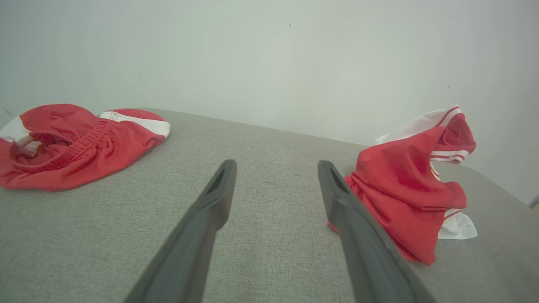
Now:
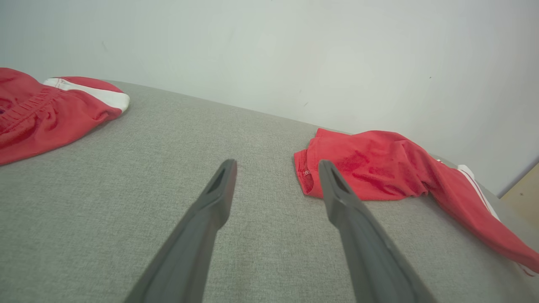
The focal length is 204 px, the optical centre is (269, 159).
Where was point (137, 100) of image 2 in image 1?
[175, 126]
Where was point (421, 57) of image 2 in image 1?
[437, 68]
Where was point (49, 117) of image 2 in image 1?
[107, 145]
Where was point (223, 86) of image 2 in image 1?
[246, 107]
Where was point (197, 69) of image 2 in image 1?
[222, 92]
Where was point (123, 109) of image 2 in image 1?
[165, 135]
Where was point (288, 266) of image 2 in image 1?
[321, 275]
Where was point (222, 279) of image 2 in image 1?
[264, 286]
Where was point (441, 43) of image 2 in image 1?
[457, 54]
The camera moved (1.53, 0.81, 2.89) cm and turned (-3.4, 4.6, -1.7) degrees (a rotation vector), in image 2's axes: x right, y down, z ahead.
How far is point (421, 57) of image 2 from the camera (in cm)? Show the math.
In image 1: (437, 68)
Lens distortion: too large to triangulate
Estimated depth ≈ 63.0 cm
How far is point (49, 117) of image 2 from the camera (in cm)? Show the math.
In image 1: (107, 145)
Lens distortion: too large to triangulate
Estimated depth ≈ 23.3 cm
